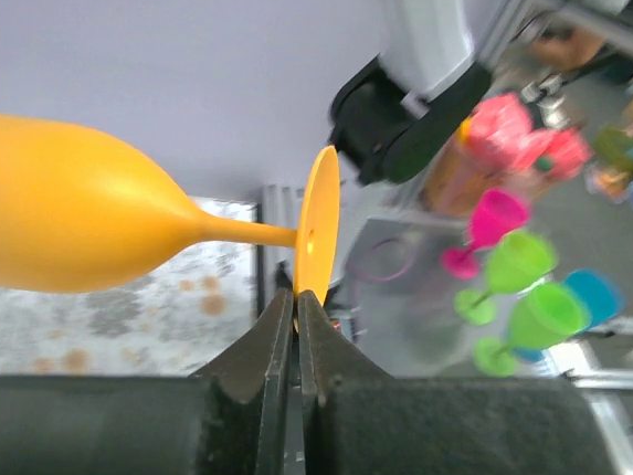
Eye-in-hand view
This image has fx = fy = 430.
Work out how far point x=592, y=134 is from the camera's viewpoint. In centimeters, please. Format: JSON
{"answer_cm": 272.7}
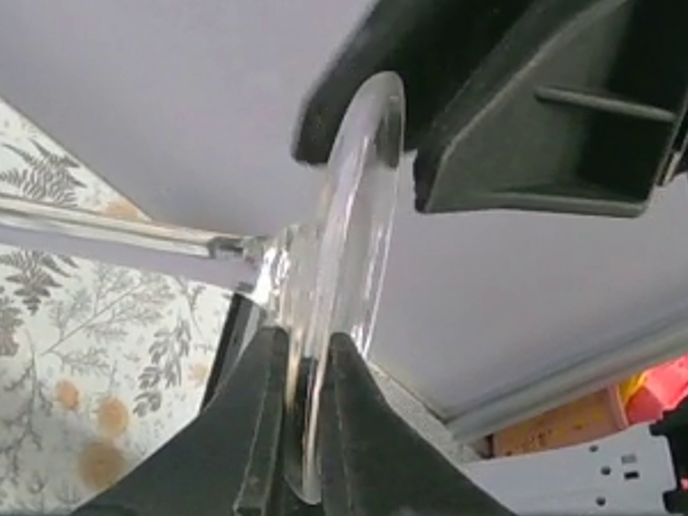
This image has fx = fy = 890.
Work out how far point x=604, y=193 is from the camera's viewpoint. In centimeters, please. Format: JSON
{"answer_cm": 20.7}
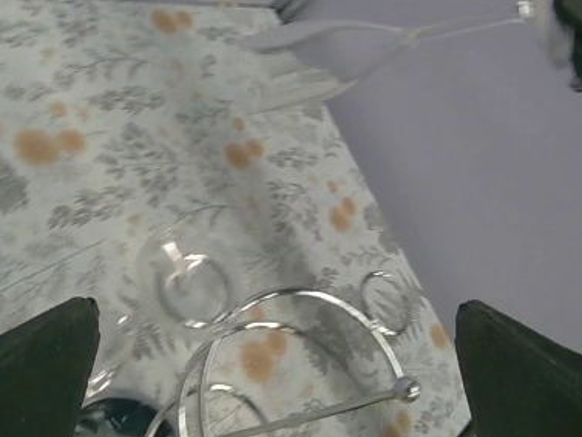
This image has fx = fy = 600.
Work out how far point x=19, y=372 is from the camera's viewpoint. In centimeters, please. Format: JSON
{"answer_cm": 10.4}
